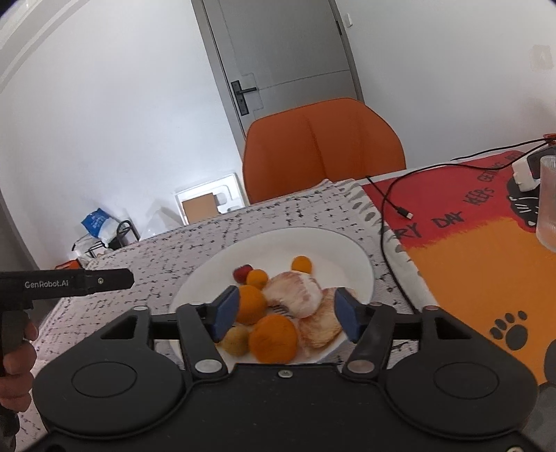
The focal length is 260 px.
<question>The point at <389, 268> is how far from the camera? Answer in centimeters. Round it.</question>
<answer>25 cm</answer>
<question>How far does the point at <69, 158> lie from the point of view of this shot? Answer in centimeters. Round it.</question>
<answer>150 cm</answer>
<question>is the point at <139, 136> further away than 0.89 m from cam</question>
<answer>yep</answer>
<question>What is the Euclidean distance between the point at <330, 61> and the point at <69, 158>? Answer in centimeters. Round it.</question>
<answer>210 cm</answer>
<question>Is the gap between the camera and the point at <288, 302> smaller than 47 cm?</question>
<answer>yep</answer>
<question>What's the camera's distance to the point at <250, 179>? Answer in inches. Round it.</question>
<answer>27 in</answer>
